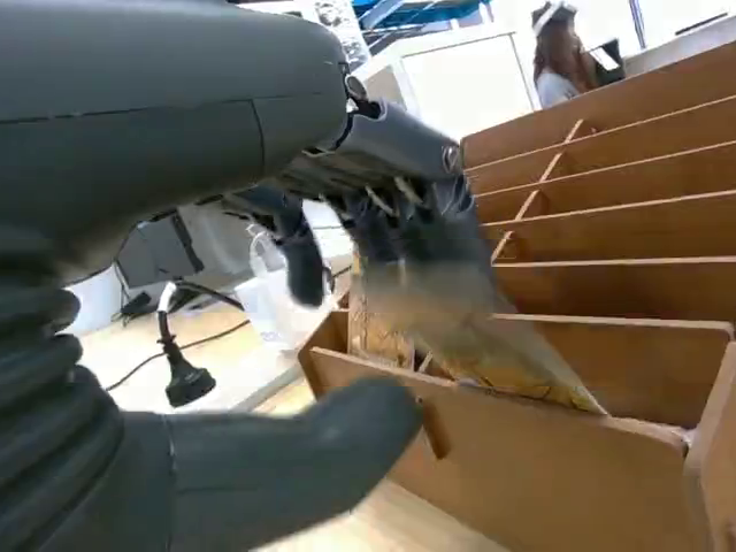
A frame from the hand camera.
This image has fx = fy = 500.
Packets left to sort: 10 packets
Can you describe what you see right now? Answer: A dark grey robotic hand is reaching over a brown wooden organizer with several compartments, with a cable and plug on a light surface to the left and a person with long hair in the background.
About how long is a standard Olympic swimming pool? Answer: 50 metres
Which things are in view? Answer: I can see a grey robotic hand, a brown divided organizer, a clear and yellowish packet, a black plug with a cable, and a person in the background.
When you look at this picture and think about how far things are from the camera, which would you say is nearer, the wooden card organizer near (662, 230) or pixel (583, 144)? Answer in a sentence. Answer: Of the wooden card organizer near (662, 230) and pixel (583, 144), the lower depth value goes to the wooden card organizer near (662, 230).
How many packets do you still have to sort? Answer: I still have 10 packets left to sort.
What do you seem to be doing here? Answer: Handling a packet at an organizer
